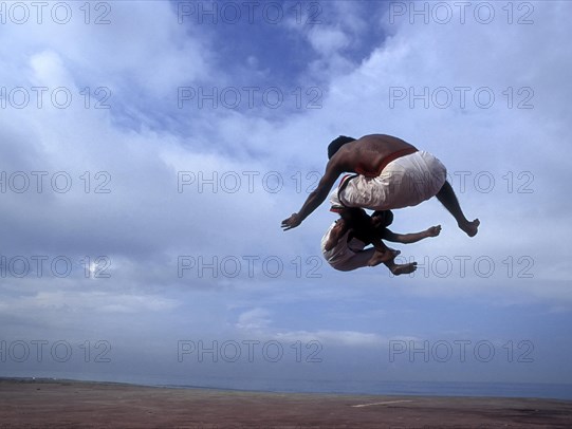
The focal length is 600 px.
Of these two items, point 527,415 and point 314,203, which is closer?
point 314,203

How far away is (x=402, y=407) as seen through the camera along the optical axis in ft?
84.1

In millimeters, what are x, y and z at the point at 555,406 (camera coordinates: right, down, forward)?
(13089, 9312, 29276)

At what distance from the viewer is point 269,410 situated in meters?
22.7

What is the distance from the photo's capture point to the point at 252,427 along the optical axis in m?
17.3

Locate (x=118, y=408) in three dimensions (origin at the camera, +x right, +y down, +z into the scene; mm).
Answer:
(-6217, 7221, 22328)

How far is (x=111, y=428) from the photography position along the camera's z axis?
16.9 meters

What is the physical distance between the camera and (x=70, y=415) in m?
19.6

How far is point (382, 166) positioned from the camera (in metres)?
6.15

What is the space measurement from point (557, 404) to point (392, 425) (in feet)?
54.2

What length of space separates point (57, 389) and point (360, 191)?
2908 centimetres

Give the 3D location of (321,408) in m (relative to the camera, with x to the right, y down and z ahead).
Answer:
(1.44, 7.78, 24.11)

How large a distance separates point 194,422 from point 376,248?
1346cm

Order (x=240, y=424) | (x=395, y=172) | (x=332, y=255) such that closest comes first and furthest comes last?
1. (x=395, y=172)
2. (x=332, y=255)
3. (x=240, y=424)

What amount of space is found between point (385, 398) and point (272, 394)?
619cm

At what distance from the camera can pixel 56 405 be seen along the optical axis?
76.2 feet

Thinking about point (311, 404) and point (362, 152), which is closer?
point (362, 152)

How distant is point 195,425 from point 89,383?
21.4 meters

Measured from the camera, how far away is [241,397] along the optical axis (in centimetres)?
2925

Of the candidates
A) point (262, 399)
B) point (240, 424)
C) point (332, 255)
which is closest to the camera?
point (332, 255)

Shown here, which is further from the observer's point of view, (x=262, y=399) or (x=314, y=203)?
(x=262, y=399)

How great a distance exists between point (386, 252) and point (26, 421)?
51.0 ft

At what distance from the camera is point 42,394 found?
27.5 meters
